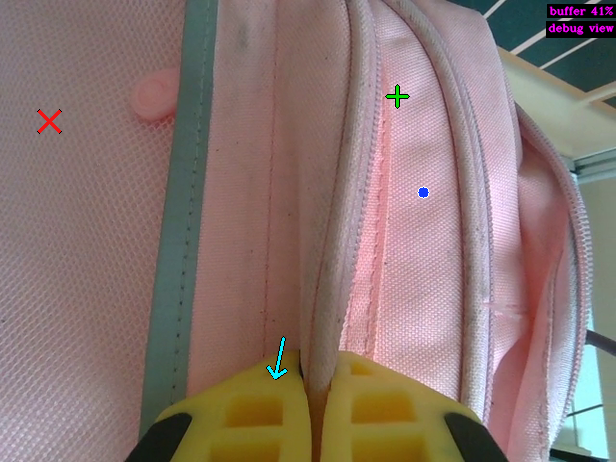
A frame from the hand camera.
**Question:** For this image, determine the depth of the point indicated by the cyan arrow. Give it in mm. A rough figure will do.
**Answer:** approximately 77 mm

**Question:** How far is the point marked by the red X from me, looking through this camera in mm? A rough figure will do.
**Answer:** approximately 99 mm

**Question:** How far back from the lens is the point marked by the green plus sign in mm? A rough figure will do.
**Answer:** approximately 106 mm

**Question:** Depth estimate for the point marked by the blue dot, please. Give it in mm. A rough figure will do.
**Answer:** approximately 106 mm

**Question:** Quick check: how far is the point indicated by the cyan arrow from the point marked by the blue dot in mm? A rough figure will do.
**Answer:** approximately 64 mm

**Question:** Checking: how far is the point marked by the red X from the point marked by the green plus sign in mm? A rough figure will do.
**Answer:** approximately 94 mm

